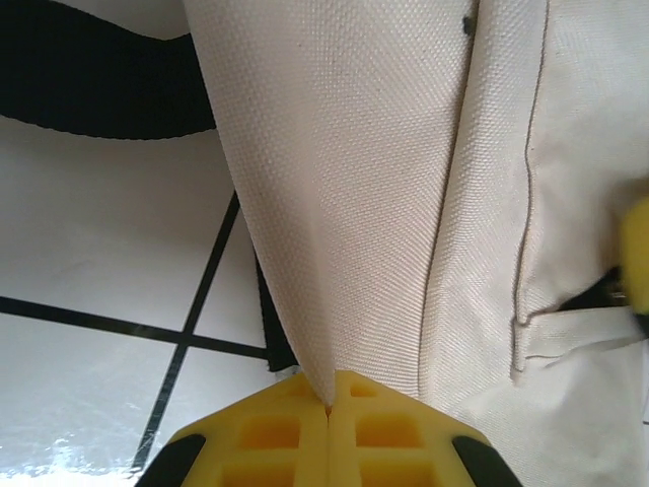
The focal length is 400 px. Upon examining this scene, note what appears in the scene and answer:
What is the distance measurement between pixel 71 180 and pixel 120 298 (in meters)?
0.035

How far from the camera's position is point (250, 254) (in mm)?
139

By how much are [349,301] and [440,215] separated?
0.135ft

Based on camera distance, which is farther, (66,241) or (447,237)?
(447,237)

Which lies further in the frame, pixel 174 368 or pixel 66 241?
pixel 174 368

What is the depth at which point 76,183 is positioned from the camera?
105mm

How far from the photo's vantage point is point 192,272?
12.7cm

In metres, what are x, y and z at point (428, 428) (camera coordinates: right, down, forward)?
(0.018, 0.030, 0.066)

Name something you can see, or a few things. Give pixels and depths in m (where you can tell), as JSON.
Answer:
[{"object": "black strap", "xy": [91, 91], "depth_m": 0.104}, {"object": "backpack fabric", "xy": [375, 203]}]

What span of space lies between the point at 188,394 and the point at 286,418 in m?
0.073

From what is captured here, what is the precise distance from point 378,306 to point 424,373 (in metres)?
0.035

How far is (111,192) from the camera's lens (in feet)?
0.362

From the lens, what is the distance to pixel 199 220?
127 millimetres

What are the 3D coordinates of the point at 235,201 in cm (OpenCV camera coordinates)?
(-2.9, -1.5, 13.3)

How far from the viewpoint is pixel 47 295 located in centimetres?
10.5

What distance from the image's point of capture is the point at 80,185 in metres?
0.106

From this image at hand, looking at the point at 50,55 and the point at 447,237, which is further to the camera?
the point at 447,237

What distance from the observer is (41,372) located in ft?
0.348
